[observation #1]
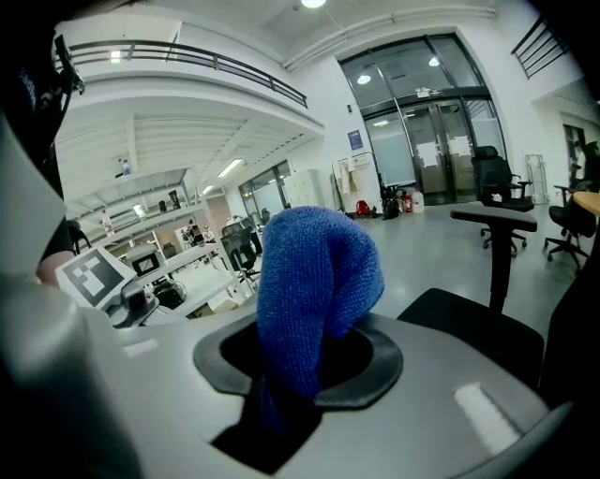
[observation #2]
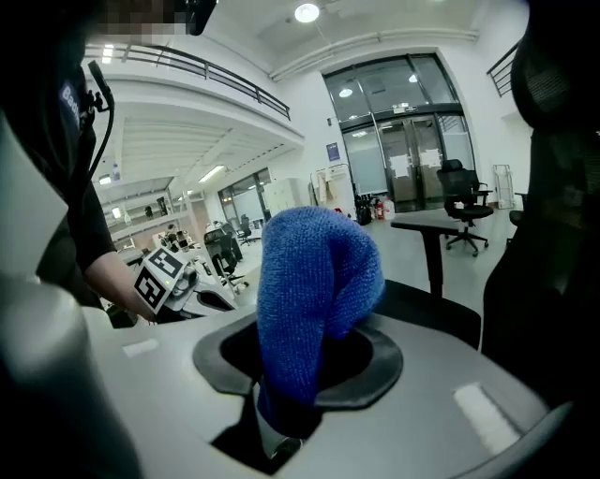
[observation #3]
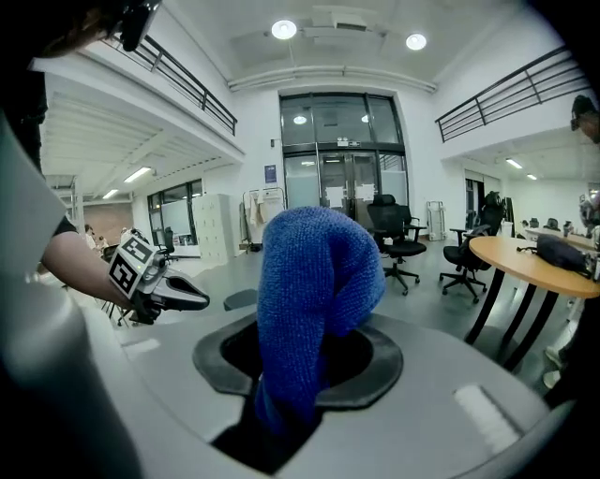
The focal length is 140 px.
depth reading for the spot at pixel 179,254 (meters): 4.07
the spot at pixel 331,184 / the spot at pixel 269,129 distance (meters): 2.18
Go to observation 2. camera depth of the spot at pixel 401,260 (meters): 1.56
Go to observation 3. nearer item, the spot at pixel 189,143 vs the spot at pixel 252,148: spot at pixel 189,143
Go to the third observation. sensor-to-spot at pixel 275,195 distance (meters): 3.35
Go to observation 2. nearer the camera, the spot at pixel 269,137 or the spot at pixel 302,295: spot at pixel 302,295
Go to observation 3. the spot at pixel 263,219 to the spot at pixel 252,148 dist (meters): 1.93
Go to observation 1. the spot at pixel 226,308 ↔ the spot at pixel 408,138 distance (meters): 4.65
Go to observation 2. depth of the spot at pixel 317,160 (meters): 3.59
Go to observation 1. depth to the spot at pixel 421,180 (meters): 2.64
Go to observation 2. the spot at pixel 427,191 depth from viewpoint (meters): 2.84
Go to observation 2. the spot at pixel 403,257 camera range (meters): 1.61
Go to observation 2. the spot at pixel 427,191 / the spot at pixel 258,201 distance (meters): 5.42
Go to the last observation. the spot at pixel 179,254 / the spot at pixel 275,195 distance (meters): 4.05
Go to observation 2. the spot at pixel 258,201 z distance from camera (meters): 5.23
